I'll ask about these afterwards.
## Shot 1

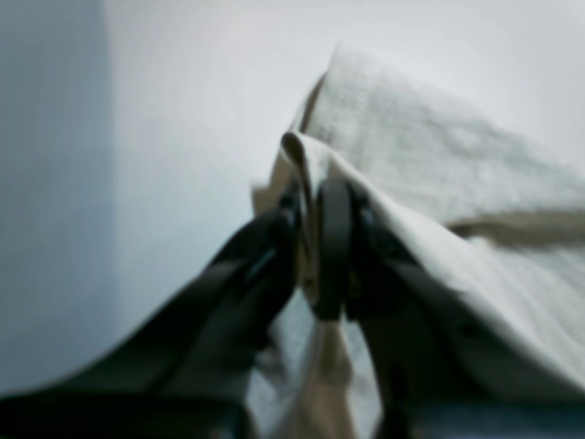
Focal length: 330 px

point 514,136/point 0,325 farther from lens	point 514,136
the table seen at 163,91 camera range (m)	0.13
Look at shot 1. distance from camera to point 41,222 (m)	0.11
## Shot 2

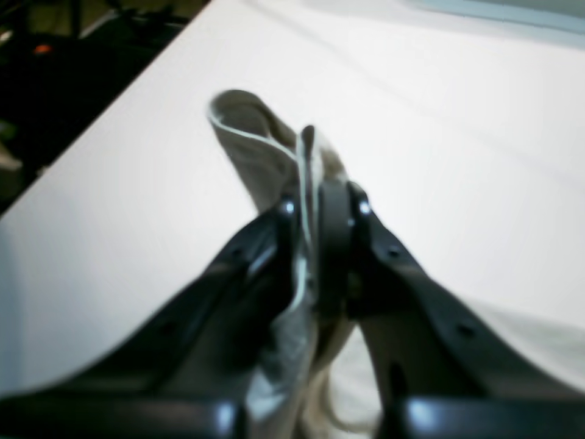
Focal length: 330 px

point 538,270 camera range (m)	0.25
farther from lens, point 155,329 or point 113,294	point 113,294
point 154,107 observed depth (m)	0.39
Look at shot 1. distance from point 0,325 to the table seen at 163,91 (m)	0.09
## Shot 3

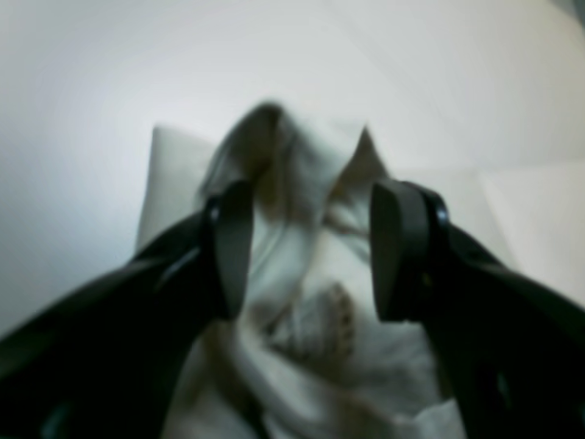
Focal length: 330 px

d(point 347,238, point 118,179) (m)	0.13
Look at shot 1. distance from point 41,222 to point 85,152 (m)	0.03
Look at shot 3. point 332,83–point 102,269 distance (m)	0.20
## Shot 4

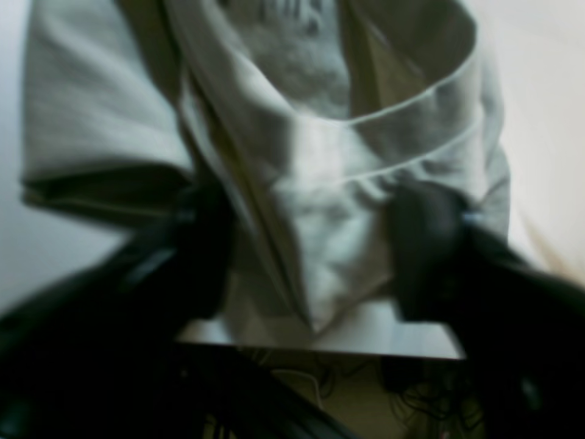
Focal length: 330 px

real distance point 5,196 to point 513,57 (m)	0.37
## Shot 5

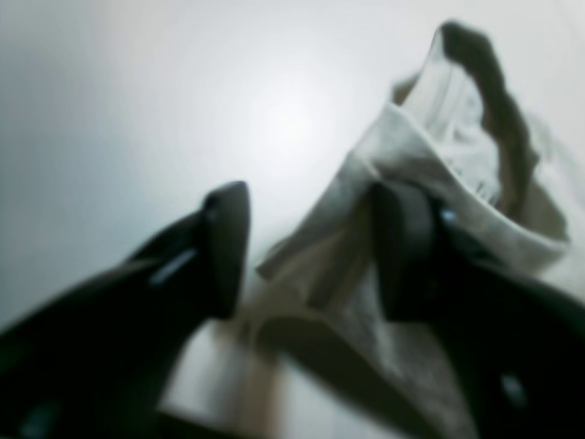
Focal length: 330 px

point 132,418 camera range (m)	0.07
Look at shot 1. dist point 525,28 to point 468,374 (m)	0.20
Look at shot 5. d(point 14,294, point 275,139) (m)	0.13
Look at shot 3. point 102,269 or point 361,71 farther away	point 361,71
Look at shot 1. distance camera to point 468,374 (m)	0.05
